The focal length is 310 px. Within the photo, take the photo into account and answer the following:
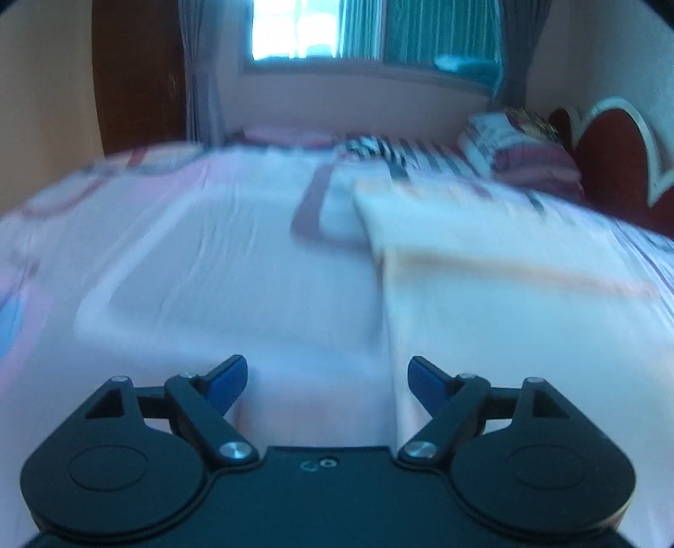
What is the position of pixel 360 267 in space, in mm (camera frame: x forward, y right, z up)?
(255, 23, 16)

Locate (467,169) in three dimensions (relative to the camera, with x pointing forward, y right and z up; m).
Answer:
(1.309, 0.640, 0.556)

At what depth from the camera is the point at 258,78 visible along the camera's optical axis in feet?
4.972

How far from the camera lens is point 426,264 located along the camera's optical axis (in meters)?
0.257

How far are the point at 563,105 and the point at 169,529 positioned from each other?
90.86 inches

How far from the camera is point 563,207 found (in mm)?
413

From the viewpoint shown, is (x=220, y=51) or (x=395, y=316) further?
(x=220, y=51)

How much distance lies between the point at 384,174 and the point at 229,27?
1777 mm

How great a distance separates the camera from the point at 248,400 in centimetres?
16.0

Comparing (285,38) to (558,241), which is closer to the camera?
(558,241)

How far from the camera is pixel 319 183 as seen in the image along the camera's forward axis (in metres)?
0.383

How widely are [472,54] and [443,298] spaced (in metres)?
2.138

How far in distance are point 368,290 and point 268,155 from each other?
340mm

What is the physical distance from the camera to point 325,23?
1430 millimetres

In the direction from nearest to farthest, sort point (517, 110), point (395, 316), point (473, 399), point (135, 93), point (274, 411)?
point (473, 399)
point (274, 411)
point (395, 316)
point (517, 110)
point (135, 93)

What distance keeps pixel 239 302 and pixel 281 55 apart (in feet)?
6.409

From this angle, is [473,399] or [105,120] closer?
[473,399]

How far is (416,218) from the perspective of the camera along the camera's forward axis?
319 millimetres

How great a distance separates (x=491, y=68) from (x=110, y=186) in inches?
86.23

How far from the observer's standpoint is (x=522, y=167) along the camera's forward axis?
1109 mm

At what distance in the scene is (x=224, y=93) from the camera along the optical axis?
1566 millimetres

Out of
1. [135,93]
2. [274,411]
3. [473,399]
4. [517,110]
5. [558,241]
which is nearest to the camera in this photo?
[473,399]

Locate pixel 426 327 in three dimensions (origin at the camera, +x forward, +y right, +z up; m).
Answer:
(0.204, 0.064, -0.027)
